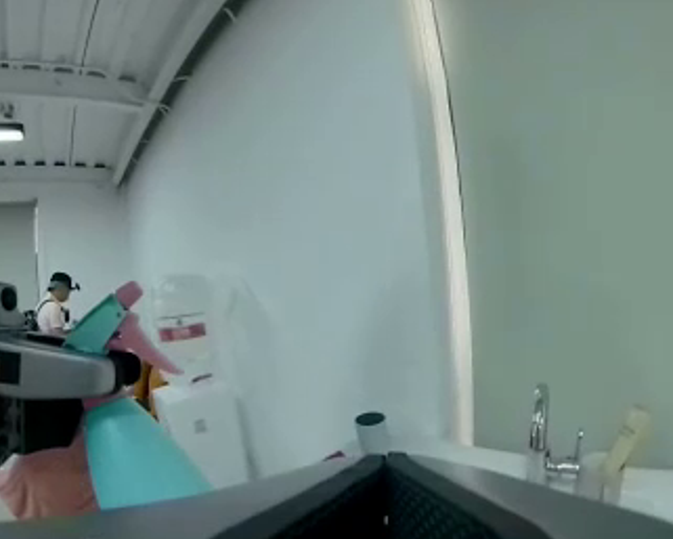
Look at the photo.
d_depth(the spot at (221, 439), the spot at (556, 365))	64.9 cm
depth at the spot at (162, 422)	119.6 cm
sensor-to-spot at (504, 202) distance	70.1 cm
depth at the spot at (152, 168)	257.0 cm
lens-to-spot at (655, 391) distance	44.1 cm
